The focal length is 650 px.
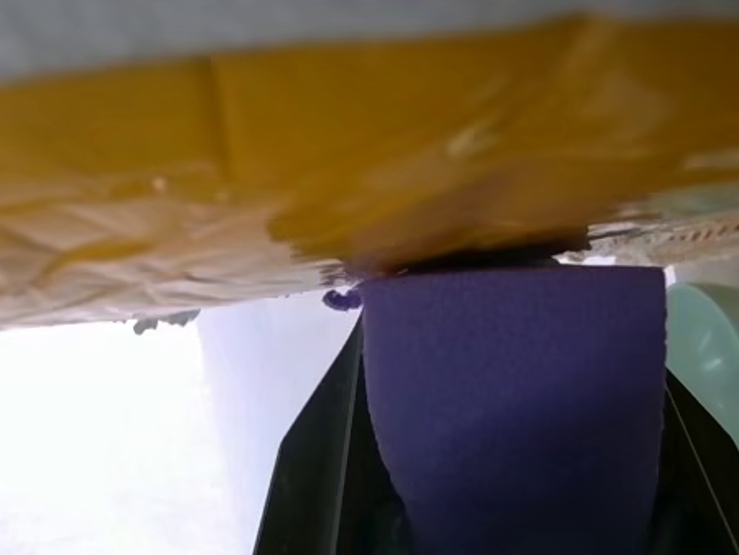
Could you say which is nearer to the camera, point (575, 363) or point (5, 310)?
point (575, 363)

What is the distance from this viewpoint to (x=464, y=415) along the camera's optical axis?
0.061 m

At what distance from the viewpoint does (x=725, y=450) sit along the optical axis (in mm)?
66

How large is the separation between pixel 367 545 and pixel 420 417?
0.043 ft

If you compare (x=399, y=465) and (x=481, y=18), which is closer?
(x=481, y=18)

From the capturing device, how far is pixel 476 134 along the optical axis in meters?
0.047

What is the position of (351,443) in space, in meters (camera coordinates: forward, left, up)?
(0.066, 0.002, -0.017)

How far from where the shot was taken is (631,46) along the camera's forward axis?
0.138 feet

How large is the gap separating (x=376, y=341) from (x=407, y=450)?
0.011 metres

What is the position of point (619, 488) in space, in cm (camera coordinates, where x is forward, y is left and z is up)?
(6.1, -2.4, -2.0)

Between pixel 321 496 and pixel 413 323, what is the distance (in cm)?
1.8

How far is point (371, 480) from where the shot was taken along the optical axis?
0.210 feet

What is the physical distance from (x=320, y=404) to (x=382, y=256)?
0.69 inches

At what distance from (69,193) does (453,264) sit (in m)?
0.036

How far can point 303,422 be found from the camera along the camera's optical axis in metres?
0.070

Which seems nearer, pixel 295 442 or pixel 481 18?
pixel 481 18

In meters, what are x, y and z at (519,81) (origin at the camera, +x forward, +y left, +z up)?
(0.044, -0.010, 0.014)

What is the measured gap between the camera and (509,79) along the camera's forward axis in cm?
4.4

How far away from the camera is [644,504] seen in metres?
0.061

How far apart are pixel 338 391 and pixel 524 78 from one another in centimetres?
4.0

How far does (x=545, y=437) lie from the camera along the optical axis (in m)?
0.060
